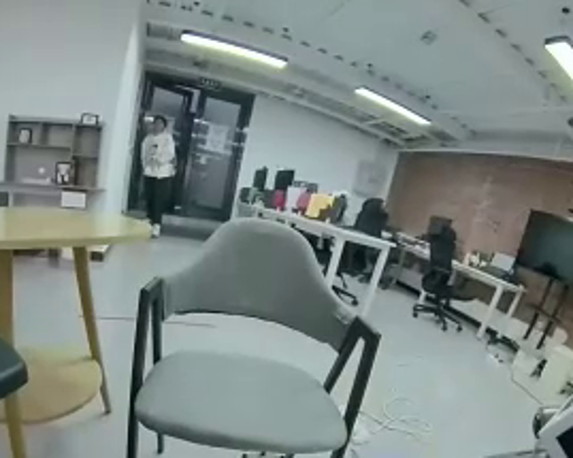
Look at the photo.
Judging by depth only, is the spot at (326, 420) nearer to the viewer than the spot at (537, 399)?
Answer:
Yes.
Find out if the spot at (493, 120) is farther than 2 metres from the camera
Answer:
Yes.
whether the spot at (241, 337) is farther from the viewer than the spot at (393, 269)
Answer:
No.
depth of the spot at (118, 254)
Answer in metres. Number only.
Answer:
3.19
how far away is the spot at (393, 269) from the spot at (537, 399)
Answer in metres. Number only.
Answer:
3.28
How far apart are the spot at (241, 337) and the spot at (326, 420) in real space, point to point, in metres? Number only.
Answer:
1.37
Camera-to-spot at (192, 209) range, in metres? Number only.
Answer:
5.21
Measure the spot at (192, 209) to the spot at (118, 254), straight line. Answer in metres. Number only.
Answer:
2.10
